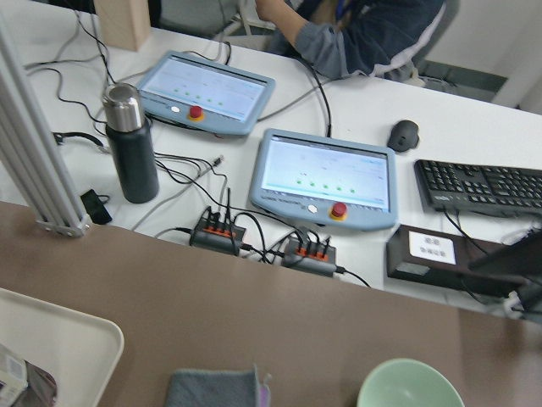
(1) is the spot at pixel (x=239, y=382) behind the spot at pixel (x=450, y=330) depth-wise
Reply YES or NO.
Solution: NO.
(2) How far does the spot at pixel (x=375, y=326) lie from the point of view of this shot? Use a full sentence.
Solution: The camera sees the spot at pixel (x=375, y=326) at a depth of 57.3 centimetres.
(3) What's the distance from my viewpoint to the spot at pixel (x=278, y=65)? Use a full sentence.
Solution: The spot at pixel (x=278, y=65) is at a depth of 105.7 centimetres.
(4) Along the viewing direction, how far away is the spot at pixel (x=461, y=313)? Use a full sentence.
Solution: Relative to the camera, the spot at pixel (x=461, y=313) sits at a depth of 60.3 centimetres.
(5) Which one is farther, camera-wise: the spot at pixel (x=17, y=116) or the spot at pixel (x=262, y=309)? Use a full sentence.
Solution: For the spot at pixel (x=17, y=116) versus the spot at pixel (x=262, y=309), the deeper object is the spot at pixel (x=262, y=309).
